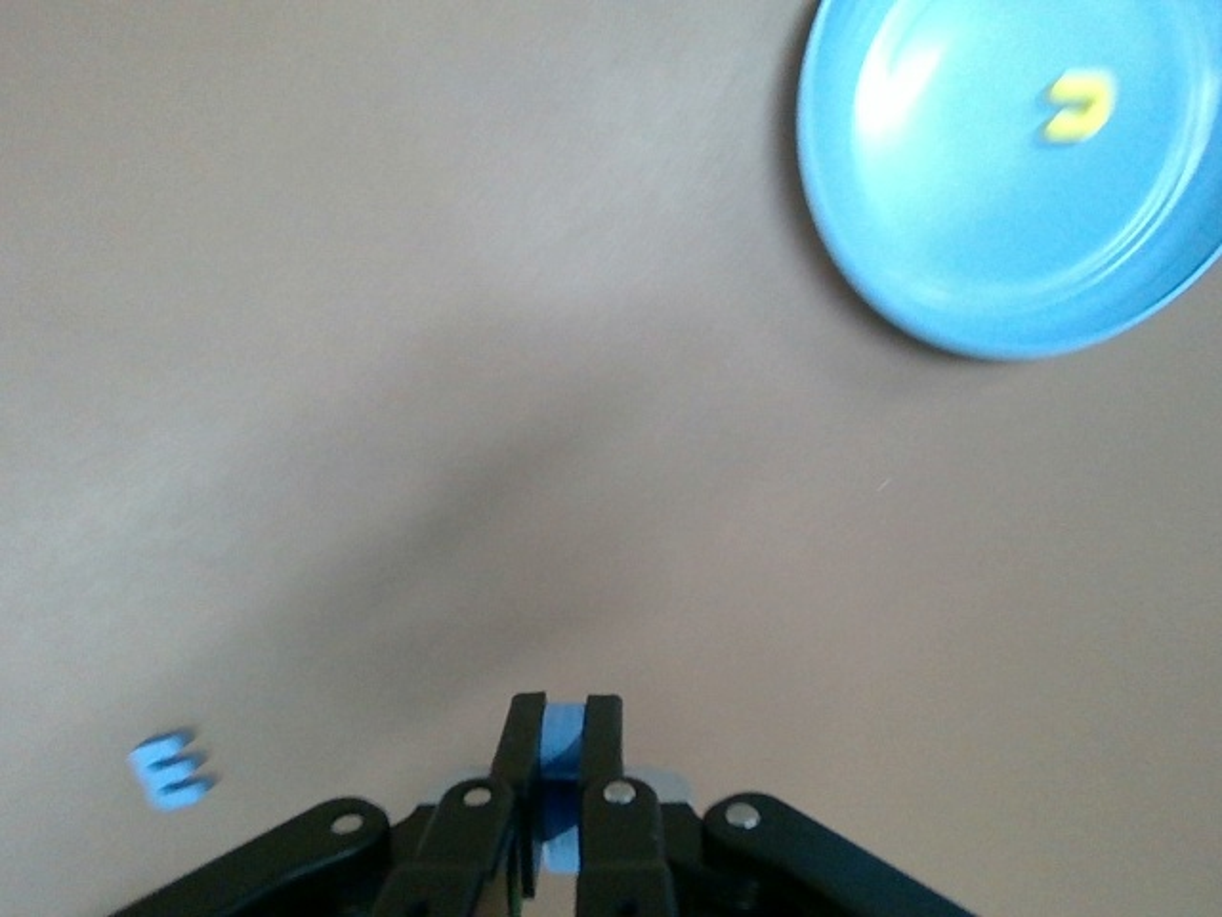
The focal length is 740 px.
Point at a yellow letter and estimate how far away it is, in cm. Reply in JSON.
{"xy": [1083, 106], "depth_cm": 30.5}
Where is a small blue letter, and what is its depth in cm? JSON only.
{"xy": [556, 755], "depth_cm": 13.7}
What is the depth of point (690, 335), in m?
0.33
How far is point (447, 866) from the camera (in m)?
0.09
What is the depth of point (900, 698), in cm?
37.7
